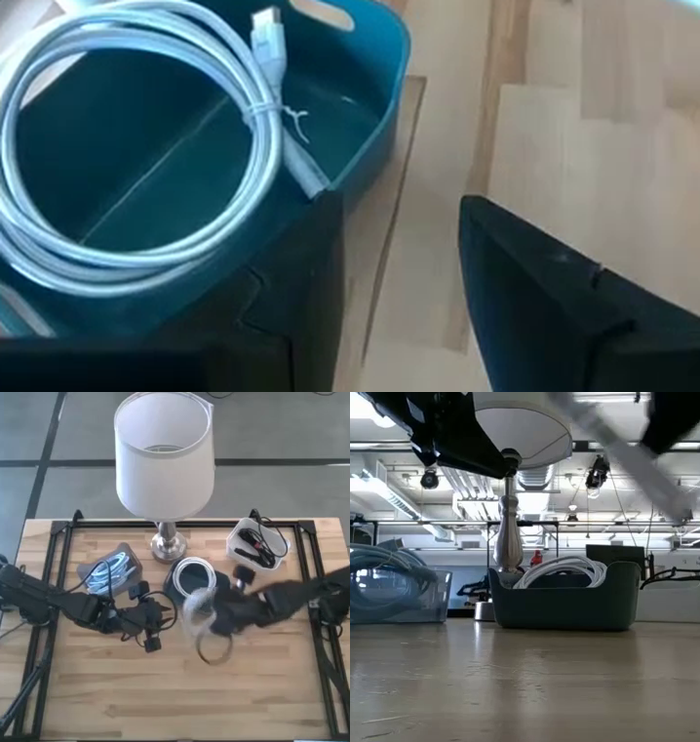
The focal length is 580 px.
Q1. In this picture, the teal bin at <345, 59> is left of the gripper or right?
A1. Left.

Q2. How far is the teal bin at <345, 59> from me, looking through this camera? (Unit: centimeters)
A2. About 32.6 cm.

